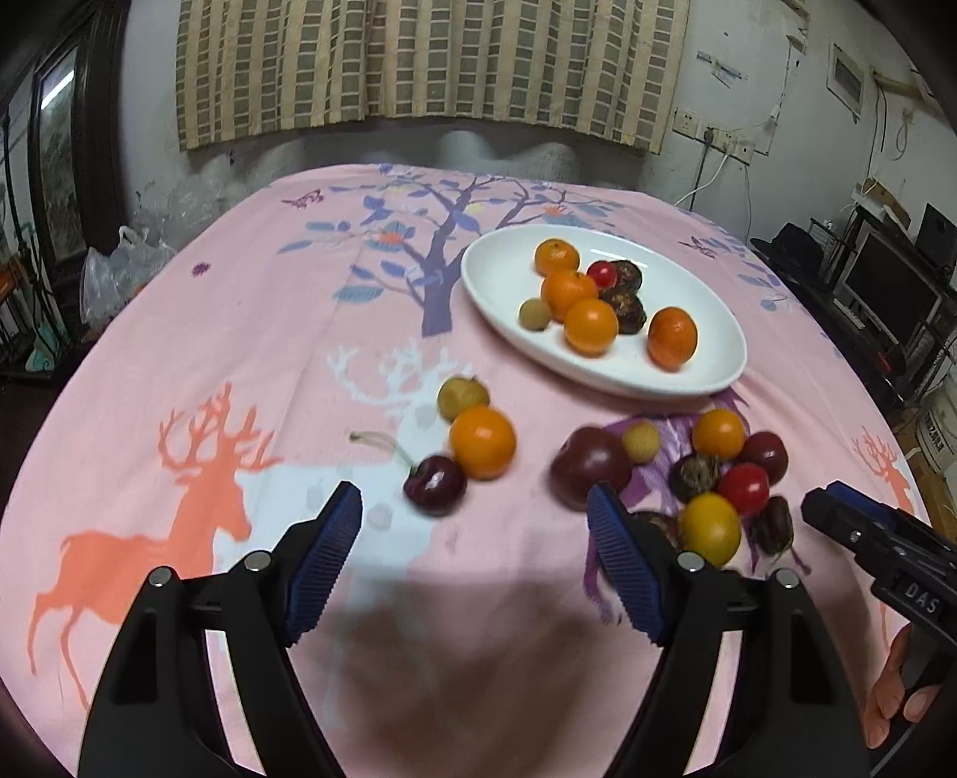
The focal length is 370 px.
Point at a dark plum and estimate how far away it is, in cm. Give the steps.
Location: (591, 464)
Endpoints: (549, 484), (624, 448)
Size in the image = √((624 − 549)² + (484 − 448)²) = 83 px
Actual size ≈ 4.0 cm
Depth = focal length × actual size / size in the image = 370 × 4.0 / 83 = 17.8 cm
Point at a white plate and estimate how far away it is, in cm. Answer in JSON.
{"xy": [706, 312], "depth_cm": 30.5}
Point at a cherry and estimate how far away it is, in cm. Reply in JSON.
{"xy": [435, 485], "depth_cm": 16.4}
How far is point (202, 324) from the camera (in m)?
0.247
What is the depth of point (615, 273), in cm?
31.1
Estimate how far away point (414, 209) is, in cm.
43.4
